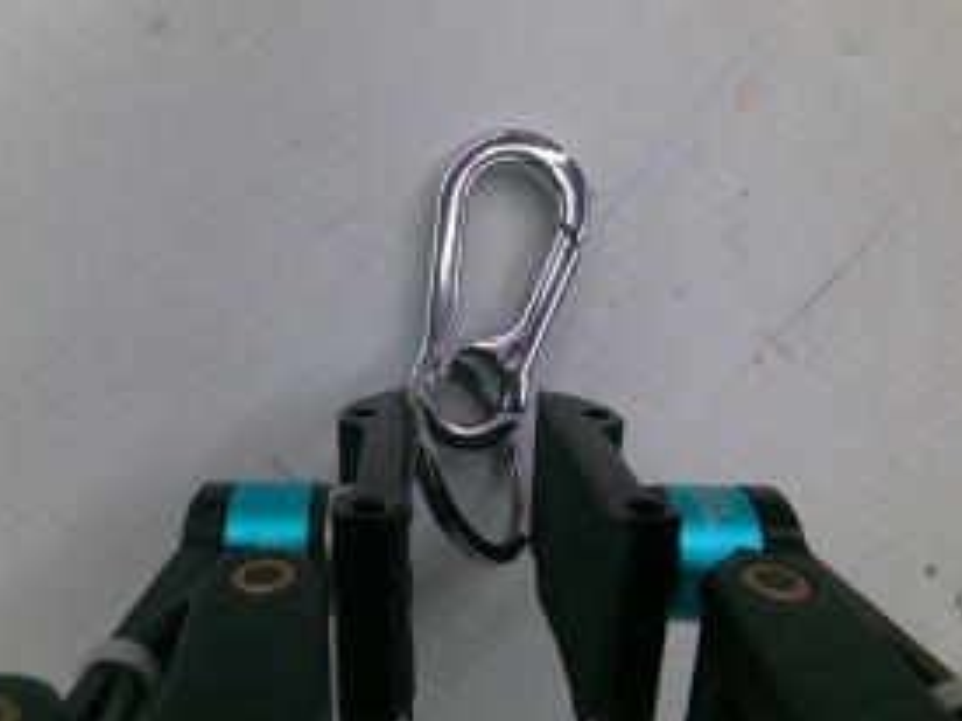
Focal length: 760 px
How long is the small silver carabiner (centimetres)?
4.8 cm

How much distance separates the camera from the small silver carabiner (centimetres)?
11.5 cm

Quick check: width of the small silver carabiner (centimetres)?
2.0 cm

